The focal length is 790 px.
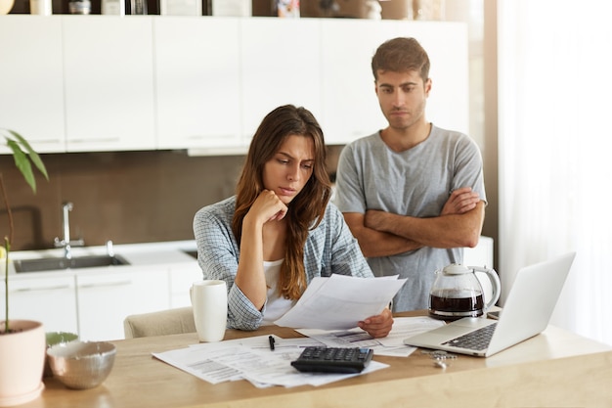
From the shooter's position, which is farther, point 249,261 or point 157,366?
point 249,261

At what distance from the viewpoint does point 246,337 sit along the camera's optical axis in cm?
204

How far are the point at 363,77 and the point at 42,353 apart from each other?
314 centimetres

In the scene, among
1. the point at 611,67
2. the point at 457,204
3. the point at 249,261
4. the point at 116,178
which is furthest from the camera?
the point at 116,178

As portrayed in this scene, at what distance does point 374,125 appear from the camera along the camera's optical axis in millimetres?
4492

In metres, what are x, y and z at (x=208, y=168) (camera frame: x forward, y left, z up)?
(4.63, 0.57, 0.21)

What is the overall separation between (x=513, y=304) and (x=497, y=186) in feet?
10.3

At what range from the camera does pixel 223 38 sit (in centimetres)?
418

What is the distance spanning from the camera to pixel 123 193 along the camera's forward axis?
4477 mm

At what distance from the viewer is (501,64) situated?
4.55m

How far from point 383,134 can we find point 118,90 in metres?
1.75

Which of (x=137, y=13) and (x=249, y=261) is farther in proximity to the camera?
(x=137, y=13)

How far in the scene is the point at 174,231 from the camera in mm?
4598

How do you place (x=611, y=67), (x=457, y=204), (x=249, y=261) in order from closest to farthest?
1. (x=249, y=261)
2. (x=457, y=204)
3. (x=611, y=67)

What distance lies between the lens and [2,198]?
424cm

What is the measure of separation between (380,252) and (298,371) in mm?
1090

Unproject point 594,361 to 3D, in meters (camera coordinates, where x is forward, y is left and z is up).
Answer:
(1.87, -0.69, -0.37)

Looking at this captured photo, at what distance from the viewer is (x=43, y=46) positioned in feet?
12.9

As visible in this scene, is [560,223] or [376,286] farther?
[560,223]

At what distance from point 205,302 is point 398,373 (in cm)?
51

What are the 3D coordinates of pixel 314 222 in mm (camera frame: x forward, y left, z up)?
(2395, -25, -57)

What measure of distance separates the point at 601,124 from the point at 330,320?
2.32 m

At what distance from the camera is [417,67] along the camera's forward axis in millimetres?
2705
